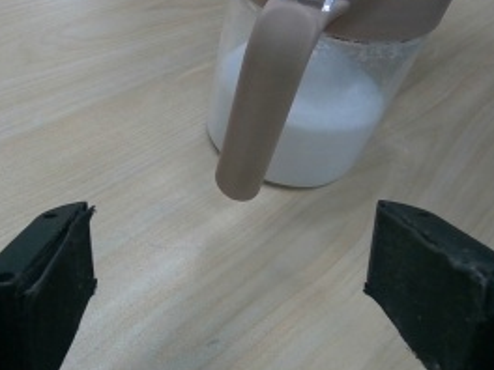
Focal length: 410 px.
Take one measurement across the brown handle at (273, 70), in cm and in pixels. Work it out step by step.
True size ≈ 6.8 cm
Endpoints: (218, 187), (304, 6)
Size in pixels = √((304 - 218)² + (187 - 6)²) = 200 px
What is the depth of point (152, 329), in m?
0.141
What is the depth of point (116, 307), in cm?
14.5
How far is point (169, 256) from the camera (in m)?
0.160
